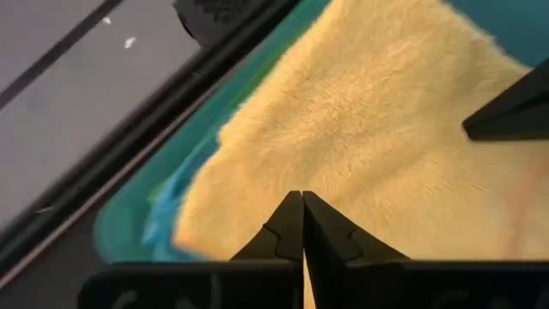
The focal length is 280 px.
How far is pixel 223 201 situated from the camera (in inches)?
5.19

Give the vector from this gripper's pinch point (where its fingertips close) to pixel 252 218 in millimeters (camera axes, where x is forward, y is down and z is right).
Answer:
(25, 11, -22)

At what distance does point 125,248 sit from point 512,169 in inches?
7.79

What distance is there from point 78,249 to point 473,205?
10.55 inches

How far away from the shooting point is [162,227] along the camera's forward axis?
141 millimetres

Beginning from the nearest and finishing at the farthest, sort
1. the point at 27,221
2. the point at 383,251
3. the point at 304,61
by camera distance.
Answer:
the point at 383,251
the point at 304,61
the point at 27,221

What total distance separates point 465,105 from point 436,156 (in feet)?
0.10

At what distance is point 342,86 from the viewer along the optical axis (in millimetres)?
134

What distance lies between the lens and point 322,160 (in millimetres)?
136

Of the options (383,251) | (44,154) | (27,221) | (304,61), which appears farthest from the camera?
(44,154)

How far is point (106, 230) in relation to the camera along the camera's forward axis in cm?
14.7

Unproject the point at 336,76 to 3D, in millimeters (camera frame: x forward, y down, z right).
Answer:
(134, -39, 29)

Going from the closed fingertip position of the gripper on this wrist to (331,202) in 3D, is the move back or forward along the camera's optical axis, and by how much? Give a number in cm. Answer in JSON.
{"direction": "forward", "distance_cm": 2.6}

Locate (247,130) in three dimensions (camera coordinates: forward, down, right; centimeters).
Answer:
(13.1, -1.2, -1.4)

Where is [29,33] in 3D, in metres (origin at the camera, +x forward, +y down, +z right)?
(1.236, -0.553, -1.110)

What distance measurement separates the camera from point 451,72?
13.7 centimetres

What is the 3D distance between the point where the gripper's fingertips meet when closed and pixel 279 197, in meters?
0.03

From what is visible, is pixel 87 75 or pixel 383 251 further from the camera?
pixel 87 75

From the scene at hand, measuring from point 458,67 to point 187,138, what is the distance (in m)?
0.15

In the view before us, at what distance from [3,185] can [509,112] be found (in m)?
1.58

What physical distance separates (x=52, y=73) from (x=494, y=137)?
1.53 meters

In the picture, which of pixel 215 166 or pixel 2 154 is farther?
pixel 2 154

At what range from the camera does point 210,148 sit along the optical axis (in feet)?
0.48

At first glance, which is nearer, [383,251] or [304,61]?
[383,251]

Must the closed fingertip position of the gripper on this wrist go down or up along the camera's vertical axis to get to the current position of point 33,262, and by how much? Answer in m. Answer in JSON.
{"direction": "down", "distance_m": 0.064}

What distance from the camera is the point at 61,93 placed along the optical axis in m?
1.16

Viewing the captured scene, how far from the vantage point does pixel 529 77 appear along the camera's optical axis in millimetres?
107
